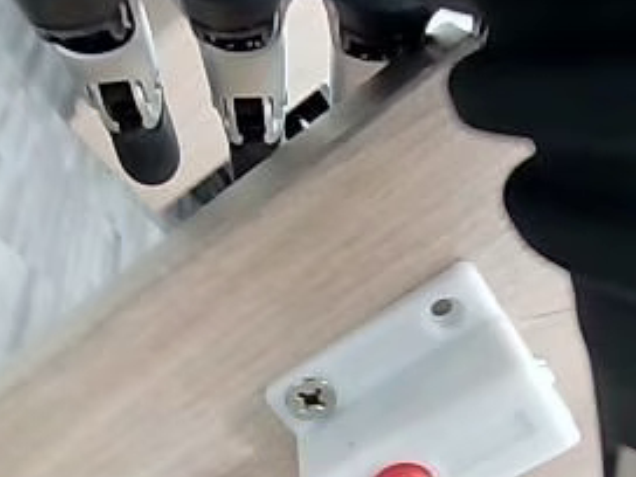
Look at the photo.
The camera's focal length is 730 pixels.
The depth of the spot at pixel x=391, y=195 is 13.8 cm.
The spot at pixel x=340, y=162 has a depth from the camera of 13.6 cm.
Depth comparison of the spot at pixel x=623, y=120 and the spot at pixel x=232, y=33: the farther is the spot at pixel x=232, y=33.
The range from the camera to the spot at pixel x=377, y=274 is 14.3 cm.
Looking at the spot at pixel x=295, y=314 and the spot at pixel x=562, y=253, the camera sits closer to the spot at pixel x=562, y=253.
